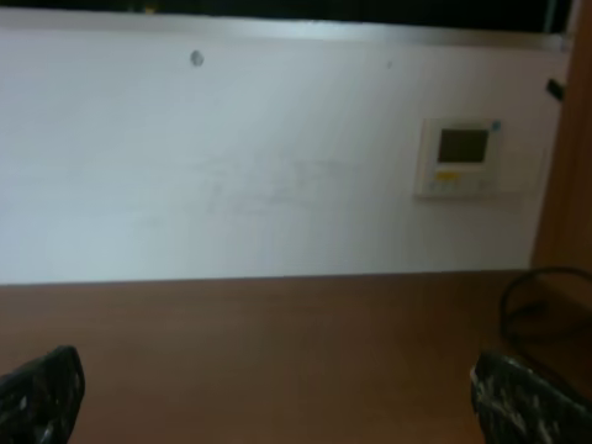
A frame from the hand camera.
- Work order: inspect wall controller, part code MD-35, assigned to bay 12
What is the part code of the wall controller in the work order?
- Part code MD-35
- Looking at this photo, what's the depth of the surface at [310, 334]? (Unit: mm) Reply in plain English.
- I'd estimate 522 millimeters.
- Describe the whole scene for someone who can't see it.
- A brown, wood-coloured surface meets a white wall that has a small pale controller with a dark screen on its right side. A black cable lies at the right, and dark gripper fingers show at the lower corners. The picture is dim and slightly blurry.
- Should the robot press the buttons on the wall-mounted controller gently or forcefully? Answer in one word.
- Gently
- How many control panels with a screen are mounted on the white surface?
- There is one control panel with a screen.
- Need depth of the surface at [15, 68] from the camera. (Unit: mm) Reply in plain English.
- I'd estimate 517 millimeters.
